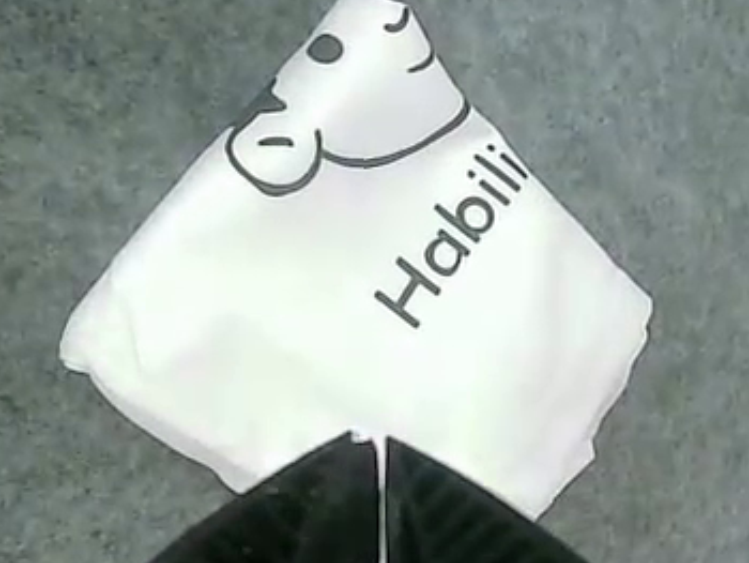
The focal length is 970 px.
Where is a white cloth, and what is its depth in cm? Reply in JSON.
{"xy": [356, 264], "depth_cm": 29.7}
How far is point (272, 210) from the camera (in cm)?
27.9
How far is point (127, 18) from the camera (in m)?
0.280
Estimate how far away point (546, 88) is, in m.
0.347
